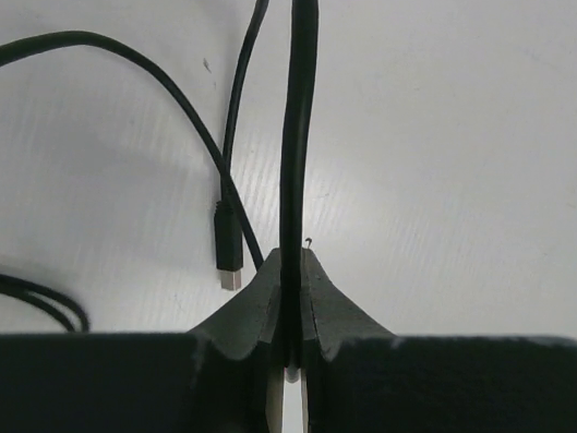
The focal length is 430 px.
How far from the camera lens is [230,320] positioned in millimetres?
86

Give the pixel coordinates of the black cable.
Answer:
(297, 93)

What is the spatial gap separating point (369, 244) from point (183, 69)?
0.523 feet

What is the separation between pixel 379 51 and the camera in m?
0.27

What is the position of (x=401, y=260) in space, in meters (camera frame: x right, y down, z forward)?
(0.079, 0.030, 0.298)

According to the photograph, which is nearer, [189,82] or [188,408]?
[188,408]

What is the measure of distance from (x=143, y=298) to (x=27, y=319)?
0.198 feet

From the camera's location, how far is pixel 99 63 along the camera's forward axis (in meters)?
0.22

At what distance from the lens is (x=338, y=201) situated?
10.86 inches

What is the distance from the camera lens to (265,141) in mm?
255

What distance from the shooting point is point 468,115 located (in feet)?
0.96

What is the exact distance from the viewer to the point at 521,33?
29.4 centimetres

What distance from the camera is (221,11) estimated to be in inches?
9.22

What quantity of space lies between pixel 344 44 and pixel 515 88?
13.7 cm

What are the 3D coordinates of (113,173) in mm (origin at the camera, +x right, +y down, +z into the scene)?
(-95, -23, 234)

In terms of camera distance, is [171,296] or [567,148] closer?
[171,296]

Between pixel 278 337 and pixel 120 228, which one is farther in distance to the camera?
pixel 120 228

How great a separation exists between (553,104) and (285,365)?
31.0 centimetres
